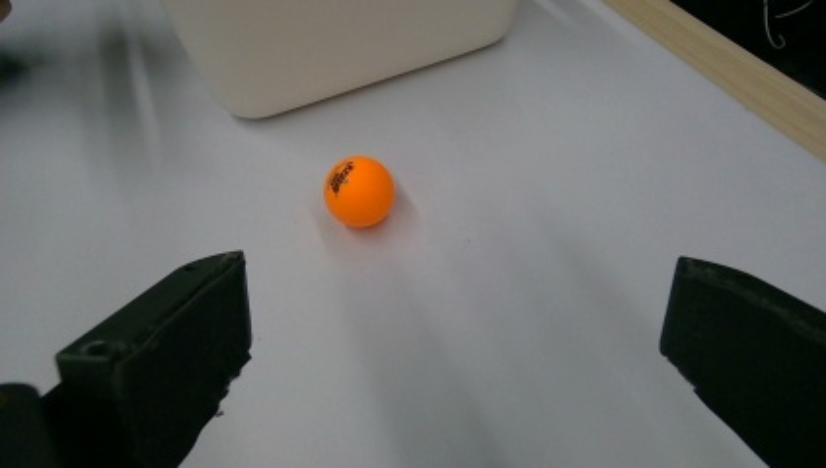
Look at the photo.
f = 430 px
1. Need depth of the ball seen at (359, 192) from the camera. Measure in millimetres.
around 228 millimetres
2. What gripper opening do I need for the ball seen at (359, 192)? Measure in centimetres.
around 3.8 centimetres
